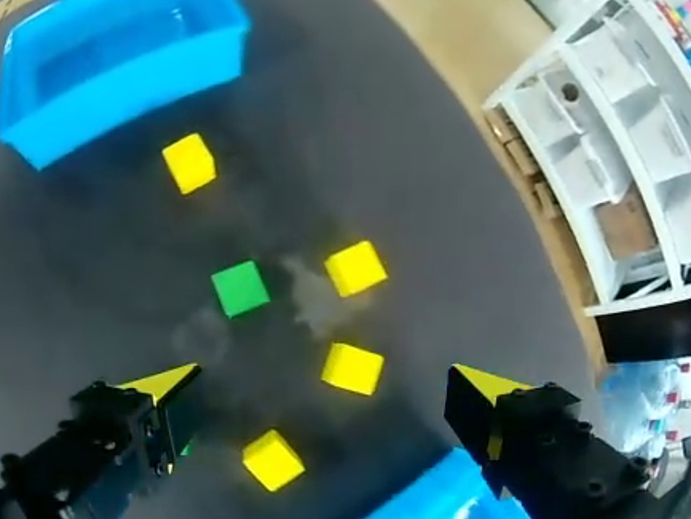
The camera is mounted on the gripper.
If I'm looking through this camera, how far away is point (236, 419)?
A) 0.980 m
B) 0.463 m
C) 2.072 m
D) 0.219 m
D)
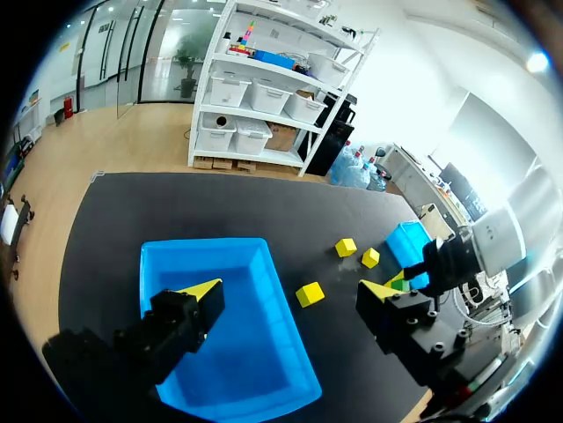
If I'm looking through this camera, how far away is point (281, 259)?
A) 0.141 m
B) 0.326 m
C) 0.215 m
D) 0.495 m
B)
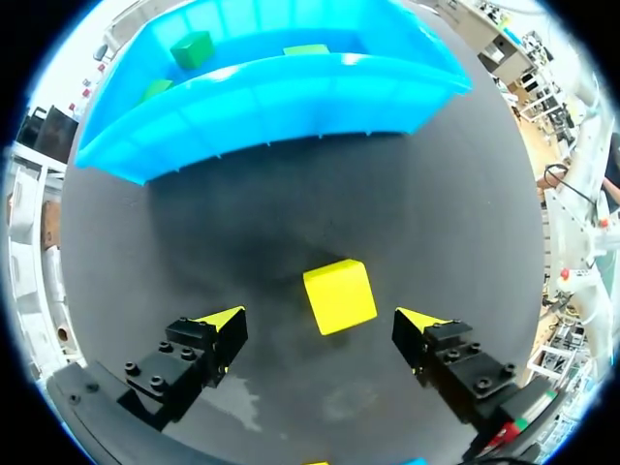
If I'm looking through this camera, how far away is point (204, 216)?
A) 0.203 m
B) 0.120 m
B)
